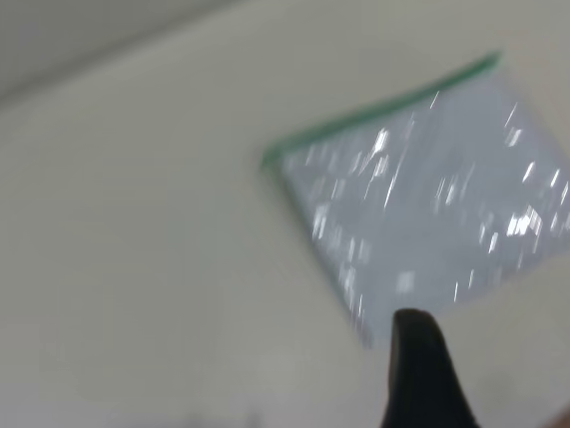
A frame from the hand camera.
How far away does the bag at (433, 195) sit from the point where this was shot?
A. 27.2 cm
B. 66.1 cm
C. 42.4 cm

B

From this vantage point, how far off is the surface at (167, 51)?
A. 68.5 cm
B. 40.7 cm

A

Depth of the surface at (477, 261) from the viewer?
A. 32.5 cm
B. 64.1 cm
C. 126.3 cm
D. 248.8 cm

B

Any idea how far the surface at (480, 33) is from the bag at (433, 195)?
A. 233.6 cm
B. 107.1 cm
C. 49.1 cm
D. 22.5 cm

D

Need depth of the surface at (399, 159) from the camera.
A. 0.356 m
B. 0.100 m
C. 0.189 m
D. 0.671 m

D

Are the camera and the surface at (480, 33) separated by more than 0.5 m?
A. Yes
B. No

A

